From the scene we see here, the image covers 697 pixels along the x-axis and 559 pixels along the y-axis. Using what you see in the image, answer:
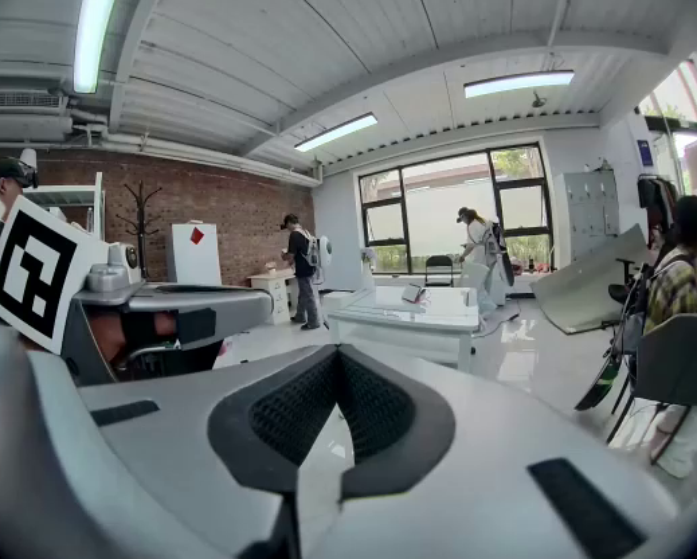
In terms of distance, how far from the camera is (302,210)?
167.22 inches

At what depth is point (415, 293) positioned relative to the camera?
113.1 centimetres

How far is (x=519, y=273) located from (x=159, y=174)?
18.185ft

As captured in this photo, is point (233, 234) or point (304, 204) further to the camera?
point (304, 204)

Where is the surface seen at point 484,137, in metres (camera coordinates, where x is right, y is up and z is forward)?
(2.316, 2.266, 2.549)

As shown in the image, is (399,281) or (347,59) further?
(399,281)

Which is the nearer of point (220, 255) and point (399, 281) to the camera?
point (220, 255)

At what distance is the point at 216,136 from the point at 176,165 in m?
0.738

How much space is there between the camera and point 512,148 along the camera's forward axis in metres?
2.576

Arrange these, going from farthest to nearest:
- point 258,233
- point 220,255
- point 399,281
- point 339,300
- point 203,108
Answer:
point 399,281
point 258,233
point 220,255
point 203,108
point 339,300

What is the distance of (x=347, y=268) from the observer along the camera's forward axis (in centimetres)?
442.4

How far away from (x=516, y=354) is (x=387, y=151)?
3.664m

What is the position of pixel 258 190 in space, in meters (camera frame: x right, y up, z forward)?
(-1.630, 1.585, 3.242)

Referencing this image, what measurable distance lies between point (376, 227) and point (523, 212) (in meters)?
2.825

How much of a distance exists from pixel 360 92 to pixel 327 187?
2.788 m

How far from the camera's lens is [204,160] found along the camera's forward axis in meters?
2.178

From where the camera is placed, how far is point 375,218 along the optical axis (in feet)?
13.779

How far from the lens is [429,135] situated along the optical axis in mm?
2890

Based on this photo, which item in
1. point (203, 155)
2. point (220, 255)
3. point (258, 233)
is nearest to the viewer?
point (203, 155)

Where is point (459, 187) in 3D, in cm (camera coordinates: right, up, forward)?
(207.8, 163.0, 324.8)

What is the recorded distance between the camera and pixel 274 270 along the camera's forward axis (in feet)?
11.817

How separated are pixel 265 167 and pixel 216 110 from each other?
1335 mm

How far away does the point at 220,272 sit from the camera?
2795 millimetres
